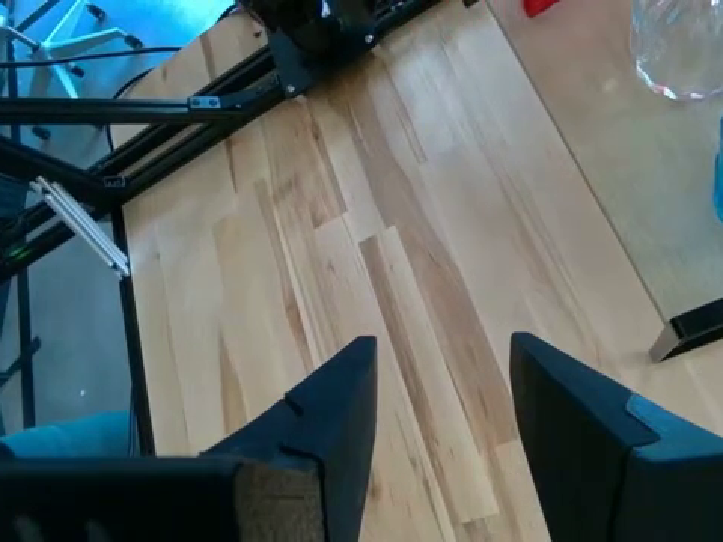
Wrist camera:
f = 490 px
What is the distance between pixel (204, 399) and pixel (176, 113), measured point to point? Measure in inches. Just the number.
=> 12.9
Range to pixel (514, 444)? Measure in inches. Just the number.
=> 15.7
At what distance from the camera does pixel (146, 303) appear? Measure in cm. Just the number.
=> 63.7
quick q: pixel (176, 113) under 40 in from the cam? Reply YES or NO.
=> YES
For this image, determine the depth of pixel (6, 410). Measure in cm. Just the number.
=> 207.2
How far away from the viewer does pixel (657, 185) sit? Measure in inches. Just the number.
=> 10.2
